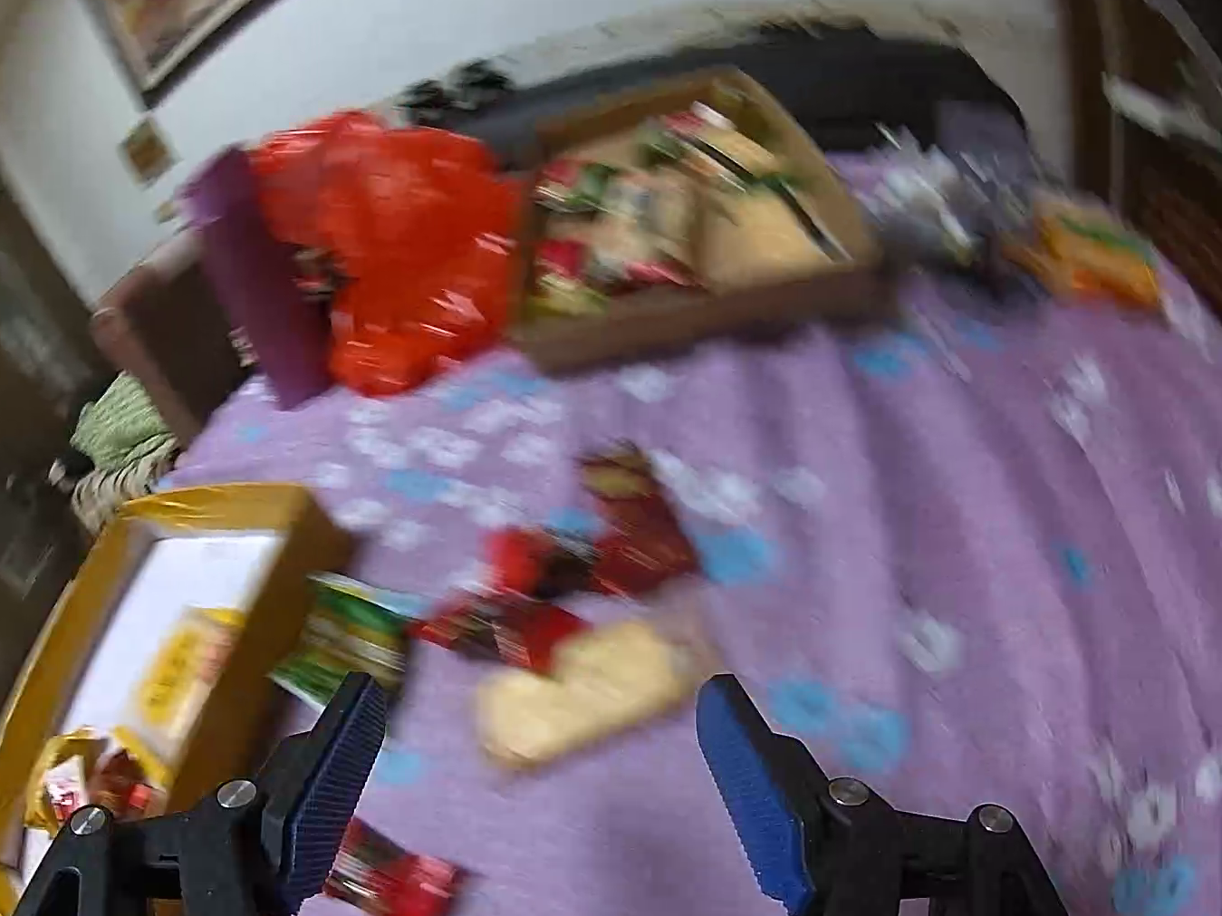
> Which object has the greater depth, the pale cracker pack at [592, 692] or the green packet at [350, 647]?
The green packet.
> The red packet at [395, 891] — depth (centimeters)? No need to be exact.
15 centimeters.
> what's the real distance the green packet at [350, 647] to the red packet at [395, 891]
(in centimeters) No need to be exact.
10 centimeters.
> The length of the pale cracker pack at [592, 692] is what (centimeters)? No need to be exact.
9 centimeters.
